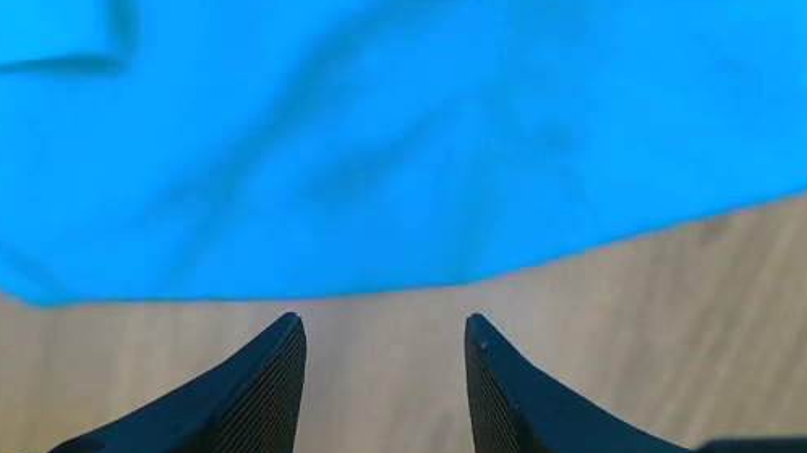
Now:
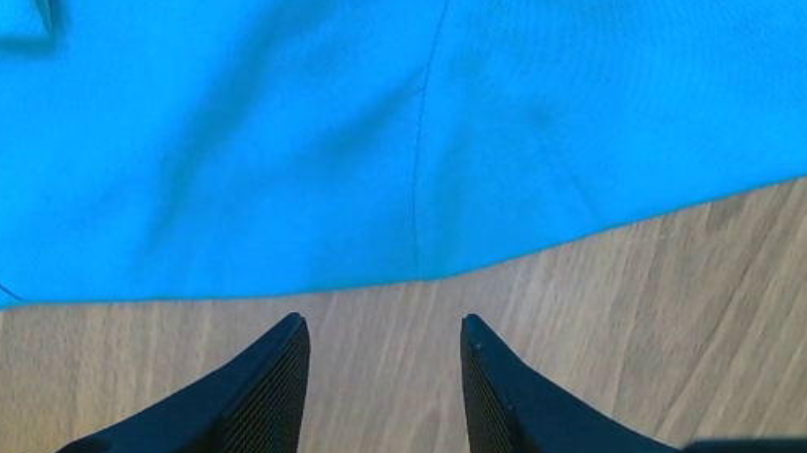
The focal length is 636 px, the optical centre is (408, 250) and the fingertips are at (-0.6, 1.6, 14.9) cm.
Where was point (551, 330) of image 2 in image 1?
[558, 334]
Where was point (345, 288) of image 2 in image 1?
[372, 292]
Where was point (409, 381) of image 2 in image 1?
[423, 380]
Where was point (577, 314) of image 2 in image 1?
[581, 320]
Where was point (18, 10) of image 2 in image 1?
[94, 30]
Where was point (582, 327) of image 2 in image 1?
[585, 332]
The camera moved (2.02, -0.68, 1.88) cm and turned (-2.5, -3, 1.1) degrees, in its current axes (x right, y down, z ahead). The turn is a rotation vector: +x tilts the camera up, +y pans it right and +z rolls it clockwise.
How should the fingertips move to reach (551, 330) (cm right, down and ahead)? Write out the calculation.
Same point in image 1: (558, 334)
Lens distortion: small
Corrected for the turn = (558, 334) rotated by (2.5, 3, -1.1) degrees = (594, 304)
Disparity in x = 594 - 551 = 43 px
Pixels from centre = 594 - 408 = 186 px
Depth = (focal length * move right - pixels from centre * move ahead) / disparity = (636 * 2.02 - 186 * 1.88) / 43 = (1284.72 - 349.68) / 43 = 935.04 / 43 = 21.7 cm
Right of the camera = (x - centre x) * depth / focal length = (551 - 408) * 21.7 / 636 = 4.9 cm
Down from the camera = (y - centre y) * depth / focal length = (330 - 250) * 21.7 / 636 = 2.7 cm
Offset = (right, down, depth) - fingertips = (4.9, 2.7, 21.7) - (-0.6, 1.6, 14.9) = (5.5, 1.1, 6.8) cm
Between the fingers? no
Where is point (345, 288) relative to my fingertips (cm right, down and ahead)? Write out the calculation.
Same point in image 1: (372, 292)
Lens distortion: small
Corrected for the turn = (372, 292) rotated by (2.5, 3, -1.1) degrees = (406, 265)
Disparity in x = 406 - 345 = 61 px
Pixels from centre = 406 - 408 = -2 px
Depth = (focal length * move right - pixels from centre * move ahead) / disparity = (636 * 2.02 - (-2) * 1.88) / 61 = (1284.72 - (-3.76)) / 61 = 1288.48 / 61 = 21.1 cm
Right of the camera = (x - centre x) * depth / focal length = (345 - 408) * 21.1 / 636 = -2.1 cm
Down from the camera = (y - centre y) * depth / focal length = (288 - 250) * 21.1 / 636 = 1.3 cm
Offset = (right, down, depth) - fingertips = (-2.1, 1.3, 21.1) - (-0.6, 1.6, 14.9) = (-1.5, -0.3, 6.2) cm
Between the fingers? no
